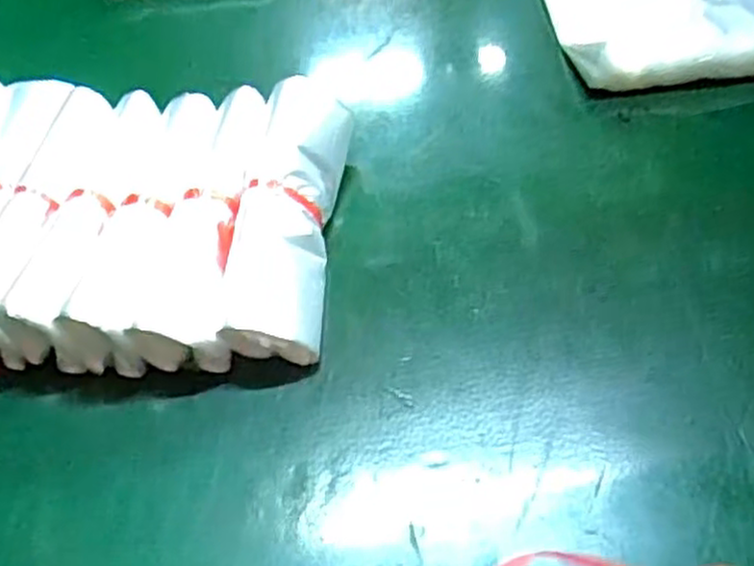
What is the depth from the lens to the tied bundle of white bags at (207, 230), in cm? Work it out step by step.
Opposite edges: (242, 86), (200, 369)
Physical span parallel to the image plane ≈ 19.3 cm
Apparent span = √((242 − 200)² + (369 − 86)²) = 286 px
Focal length ≈ 760 px
Distance = focal length × physical span / apparent span = 760 × 19.3 / 286 = 51.3 cm
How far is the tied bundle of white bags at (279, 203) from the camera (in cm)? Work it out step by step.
Opposite edges: (305, 77), (266, 358)
Physical span parallel to the image plane ≈ 19.3 cm
Apparent span = √((305 − 266)² + (358 − 77)²) = 284 px
Distance = focal length × physical span / apparent span = 760 × 19.3 / 284 = 51.6 cm
